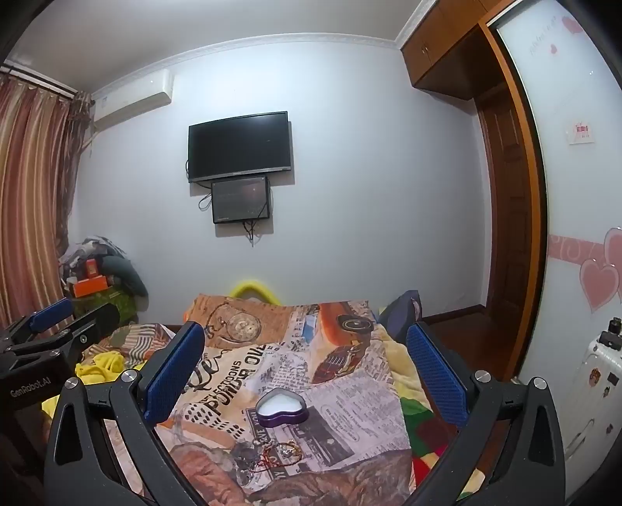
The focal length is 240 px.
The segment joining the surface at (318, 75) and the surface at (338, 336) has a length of 181.9 centimeters.
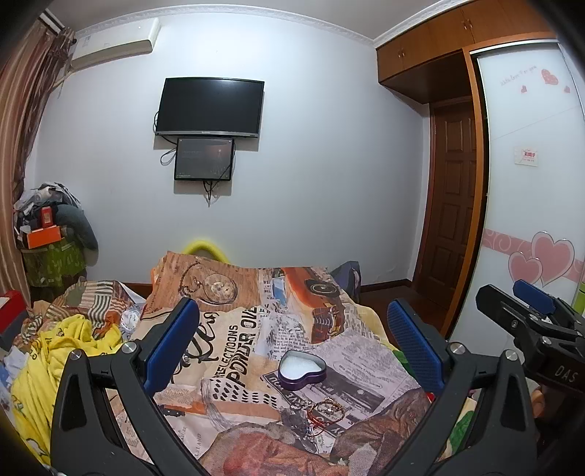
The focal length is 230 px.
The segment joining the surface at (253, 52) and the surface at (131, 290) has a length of 180.6 centimeters.
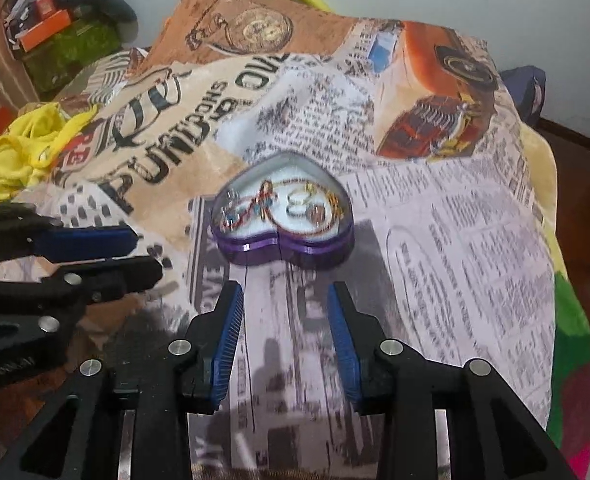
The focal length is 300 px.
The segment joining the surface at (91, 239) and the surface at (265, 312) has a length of 11.6 centimeters.
